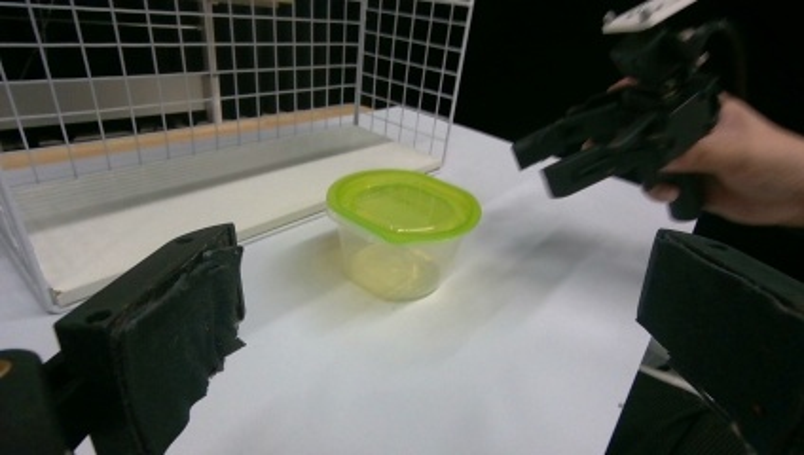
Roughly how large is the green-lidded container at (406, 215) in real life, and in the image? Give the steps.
True size ≈ 9.5 cm
Edges: (331, 189), (451, 261)
Apparent size = √((451 − 331)² + (261 − 189)²) = 140 px
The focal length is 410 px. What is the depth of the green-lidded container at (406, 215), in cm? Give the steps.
Depth = focal length × true size ÷ apparent size = 410 × 9.5 ÷ 140 = 27.8 cm
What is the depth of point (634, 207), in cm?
49.2
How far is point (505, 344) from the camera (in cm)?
26.6
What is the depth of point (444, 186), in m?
0.316
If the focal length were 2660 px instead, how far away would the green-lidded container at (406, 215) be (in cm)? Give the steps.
Depth = focal length × true size ÷ apparent size = 2660 × 9.5 ÷ 140 = 180.5 cm
